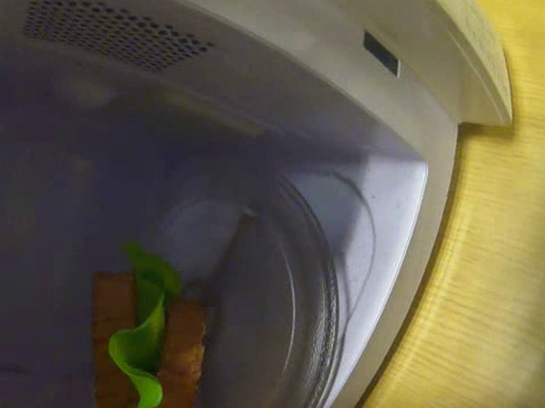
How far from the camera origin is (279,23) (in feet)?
0.313

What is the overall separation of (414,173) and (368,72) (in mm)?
62

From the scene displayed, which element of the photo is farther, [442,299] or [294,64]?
[442,299]

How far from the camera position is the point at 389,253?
0.550ft

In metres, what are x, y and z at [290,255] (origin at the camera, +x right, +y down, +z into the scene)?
(0.011, 0.032, 0.206)

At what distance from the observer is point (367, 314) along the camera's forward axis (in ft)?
0.544

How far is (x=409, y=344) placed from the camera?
0.613 feet

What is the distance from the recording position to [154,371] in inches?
3.88

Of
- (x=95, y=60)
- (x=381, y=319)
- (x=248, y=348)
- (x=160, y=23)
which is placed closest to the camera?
(x=160, y=23)

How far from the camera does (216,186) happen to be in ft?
0.858

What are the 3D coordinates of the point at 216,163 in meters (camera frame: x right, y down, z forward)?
(-0.039, -0.034, 0.264)

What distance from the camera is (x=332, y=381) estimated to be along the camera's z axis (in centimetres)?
16.3

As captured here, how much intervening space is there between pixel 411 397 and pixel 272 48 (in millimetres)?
198

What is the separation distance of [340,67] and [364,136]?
48mm

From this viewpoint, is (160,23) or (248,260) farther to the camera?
(248,260)

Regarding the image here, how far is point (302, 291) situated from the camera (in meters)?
0.194

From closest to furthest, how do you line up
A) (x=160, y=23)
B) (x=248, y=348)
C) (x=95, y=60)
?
(x=160, y=23) < (x=95, y=60) < (x=248, y=348)

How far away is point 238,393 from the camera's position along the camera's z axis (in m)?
0.199

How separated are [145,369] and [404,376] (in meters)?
0.154

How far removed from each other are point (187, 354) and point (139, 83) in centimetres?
12.7

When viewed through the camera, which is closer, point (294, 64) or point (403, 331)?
point (294, 64)

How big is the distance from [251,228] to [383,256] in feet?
0.304

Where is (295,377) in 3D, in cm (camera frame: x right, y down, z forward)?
(1.9, 10.1, 17.6)
